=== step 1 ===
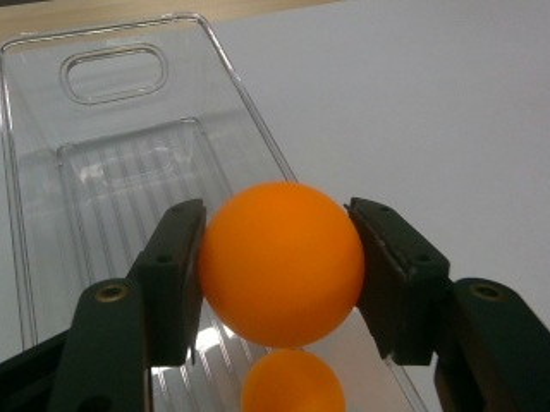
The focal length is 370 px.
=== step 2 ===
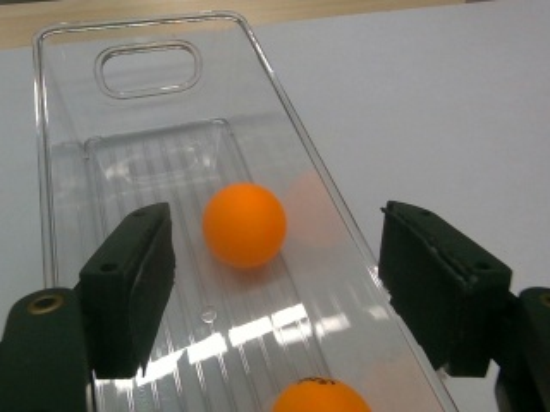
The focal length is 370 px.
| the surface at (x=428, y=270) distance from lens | 8.1cm |
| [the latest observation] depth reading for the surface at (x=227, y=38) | 20.5cm |
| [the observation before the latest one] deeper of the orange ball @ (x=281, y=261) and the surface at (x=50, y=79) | the surface at (x=50, y=79) |
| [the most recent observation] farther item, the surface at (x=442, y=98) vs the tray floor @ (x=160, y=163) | the surface at (x=442, y=98) |
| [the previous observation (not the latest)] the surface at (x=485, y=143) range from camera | 28.1cm |
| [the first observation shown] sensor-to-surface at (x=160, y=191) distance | 21.5cm |
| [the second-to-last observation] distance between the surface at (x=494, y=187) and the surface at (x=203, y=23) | 21.1cm |
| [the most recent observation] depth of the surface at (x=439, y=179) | 25.0cm |
